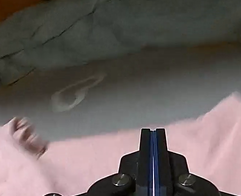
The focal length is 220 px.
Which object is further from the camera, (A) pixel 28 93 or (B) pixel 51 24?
(B) pixel 51 24

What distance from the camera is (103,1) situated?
2.117ft

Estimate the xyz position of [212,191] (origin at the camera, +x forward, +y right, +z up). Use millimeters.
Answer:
(70, 31, -34)

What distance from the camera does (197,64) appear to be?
38.7 cm

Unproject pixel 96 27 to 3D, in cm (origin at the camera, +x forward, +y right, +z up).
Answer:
(60.3, -7.2, 19.5)

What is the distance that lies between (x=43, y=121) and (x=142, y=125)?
199 mm

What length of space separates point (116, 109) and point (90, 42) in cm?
31.9

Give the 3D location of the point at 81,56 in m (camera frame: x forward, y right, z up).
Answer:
(0.623, -0.113, 0.116)

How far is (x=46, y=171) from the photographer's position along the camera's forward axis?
237 mm

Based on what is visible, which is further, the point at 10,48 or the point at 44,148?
the point at 10,48

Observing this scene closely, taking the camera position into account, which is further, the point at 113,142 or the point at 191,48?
the point at 191,48

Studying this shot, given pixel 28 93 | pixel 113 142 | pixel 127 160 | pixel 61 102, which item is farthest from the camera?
pixel 28 93

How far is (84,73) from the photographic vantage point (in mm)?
547

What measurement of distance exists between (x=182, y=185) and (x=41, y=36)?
2.458 ft

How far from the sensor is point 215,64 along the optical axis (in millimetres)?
366

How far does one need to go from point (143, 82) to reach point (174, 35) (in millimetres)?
166

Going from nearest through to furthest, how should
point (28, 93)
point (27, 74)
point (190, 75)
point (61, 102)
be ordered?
point (190, 75)
point (61, 102)
point (28, 93)
point (27, 74)

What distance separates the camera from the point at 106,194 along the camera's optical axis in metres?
0.073

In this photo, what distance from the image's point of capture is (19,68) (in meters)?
0.705

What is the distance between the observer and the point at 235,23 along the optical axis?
0.407 meters

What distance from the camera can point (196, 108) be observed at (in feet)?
0.916

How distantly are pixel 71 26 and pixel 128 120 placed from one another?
0.476 m

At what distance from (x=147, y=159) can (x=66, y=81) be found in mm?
469
